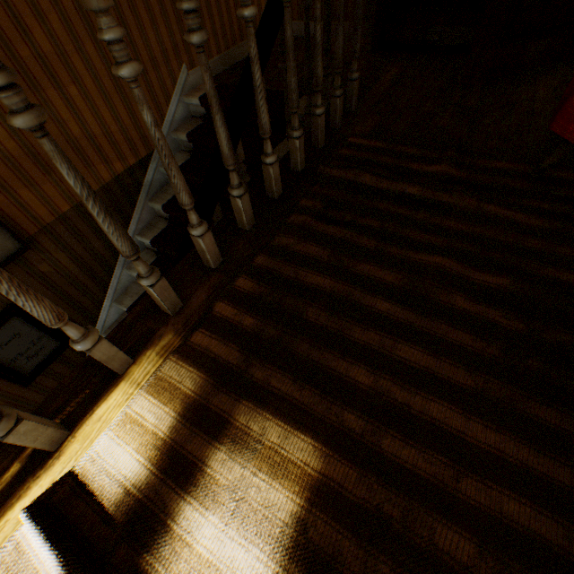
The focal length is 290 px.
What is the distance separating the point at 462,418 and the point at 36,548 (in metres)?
1.49

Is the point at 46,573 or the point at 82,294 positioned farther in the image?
the point at 82,294

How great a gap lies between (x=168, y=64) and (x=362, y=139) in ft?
7.35

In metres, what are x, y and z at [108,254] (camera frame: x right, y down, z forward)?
(-1.93, -0.35, 3.09)

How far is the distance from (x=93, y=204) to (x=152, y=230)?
2577mm

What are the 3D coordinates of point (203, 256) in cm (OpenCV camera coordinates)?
(-46, -16, 157)

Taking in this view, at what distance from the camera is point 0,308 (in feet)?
7.95

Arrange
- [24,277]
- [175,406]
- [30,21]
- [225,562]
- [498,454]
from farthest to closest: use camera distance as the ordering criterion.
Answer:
1. [24,277]
2. [30,21]
3. [175,406]
4. [498,454]
5. [225,562]

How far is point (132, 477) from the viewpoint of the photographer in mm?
1019

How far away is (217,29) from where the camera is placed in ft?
10.8

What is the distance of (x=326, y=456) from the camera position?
1.00 meters

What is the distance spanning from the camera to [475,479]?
3.04 feet

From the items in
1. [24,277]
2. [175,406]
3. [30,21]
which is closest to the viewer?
[175,406]

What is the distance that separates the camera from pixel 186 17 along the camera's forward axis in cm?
101

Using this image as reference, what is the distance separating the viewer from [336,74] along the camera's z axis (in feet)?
7.06

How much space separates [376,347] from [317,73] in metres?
1.79

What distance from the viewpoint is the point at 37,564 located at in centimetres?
90

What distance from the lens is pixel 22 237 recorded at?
7.82 feet

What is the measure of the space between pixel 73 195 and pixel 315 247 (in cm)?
241

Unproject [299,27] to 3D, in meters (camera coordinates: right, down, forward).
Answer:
(0.17, -3.67, 4.06)

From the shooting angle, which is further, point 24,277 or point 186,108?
point 186,108

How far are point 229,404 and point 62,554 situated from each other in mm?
626

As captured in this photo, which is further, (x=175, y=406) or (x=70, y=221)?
(x=70, y=221)
